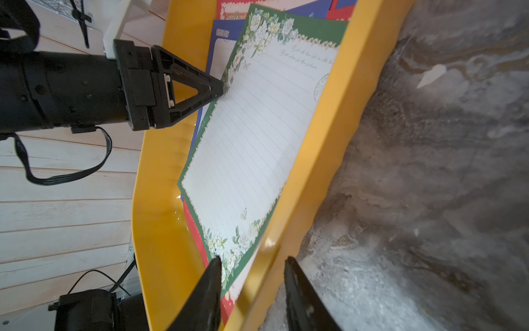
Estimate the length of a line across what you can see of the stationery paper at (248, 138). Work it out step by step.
Physical size ~ 25.4 cm
Opposite edges: (201, 255), (299, 16)
Size in pixels = sqrt((299 - 201)**2 + (255 - 16)**2) = 258 px
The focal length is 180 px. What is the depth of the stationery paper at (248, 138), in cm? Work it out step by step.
Depth = focal length * physical size / size in pixels = 180 * 25.4 / 258 = 17.7 cm
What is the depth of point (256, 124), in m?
0.177
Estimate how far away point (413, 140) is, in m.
0.102
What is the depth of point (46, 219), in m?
0.437
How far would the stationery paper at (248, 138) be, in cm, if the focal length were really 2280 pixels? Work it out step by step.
Depth = focal length * physical size / size in pixels = 2280 * 25.4 / 258 = 224.5 cm
